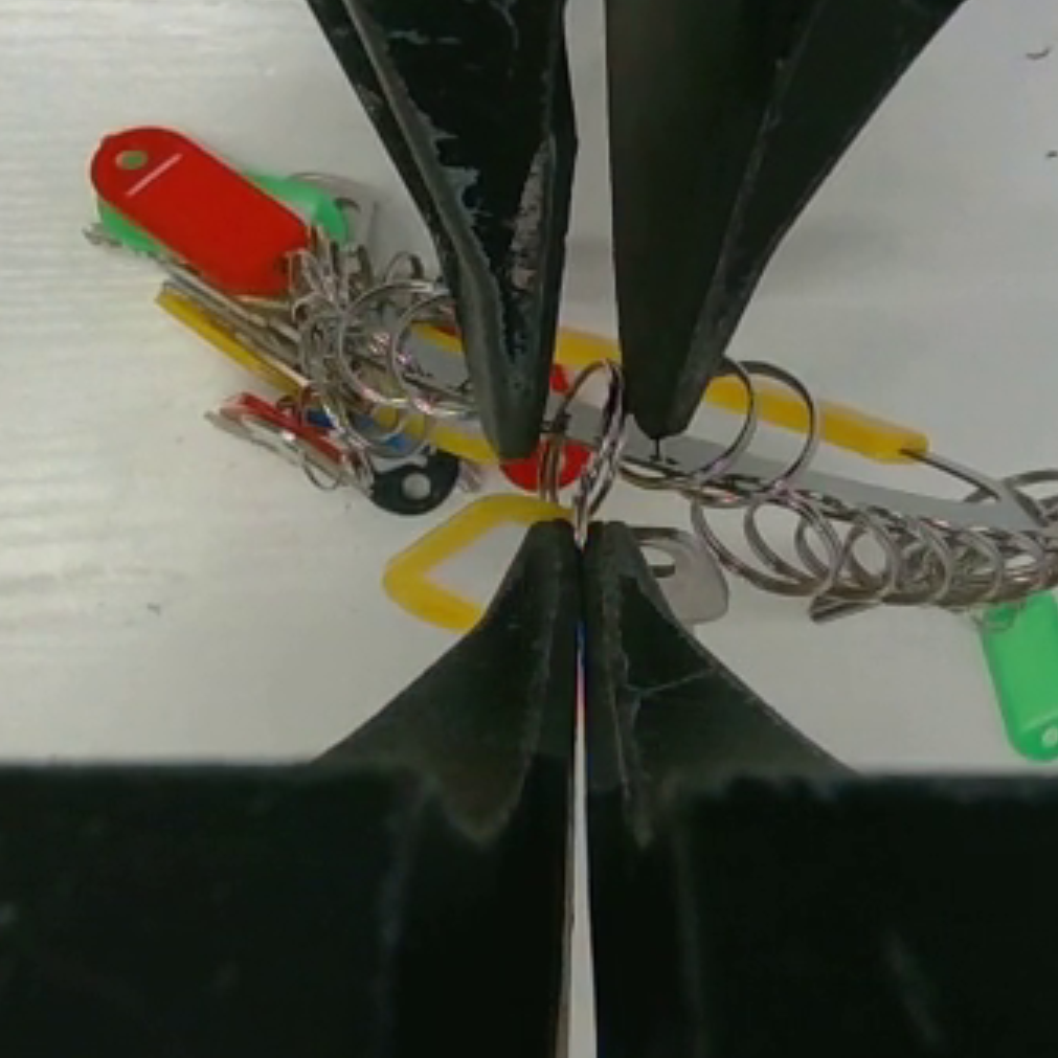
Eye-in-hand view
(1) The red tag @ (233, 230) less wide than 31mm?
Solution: yes
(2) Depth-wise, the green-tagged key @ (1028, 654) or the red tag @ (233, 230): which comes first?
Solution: The red tag is nearer.
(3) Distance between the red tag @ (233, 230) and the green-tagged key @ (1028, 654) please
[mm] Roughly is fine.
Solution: My estimate is 212mm.
